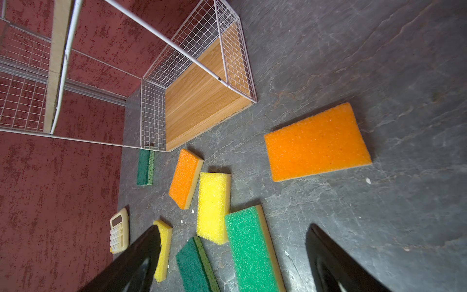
**Is the target, the green sponge at <197, 274>, left or right of where the fingers are?**
Left

**Is the orange-topped sponge at <320, 145> within a radius of 10 cm around the gripper fingertips? (yes/no)**
No

**Is the yellow sponge at <214, 183> less than 30 cm from the gripper's fingertips? (yes/no)**
Yes

**Is the green sponge at <197, 274> higher or lower than the gripper's aim point in the wrist camera, and by what distance? Give it in centimetres.**
26.3 cm down

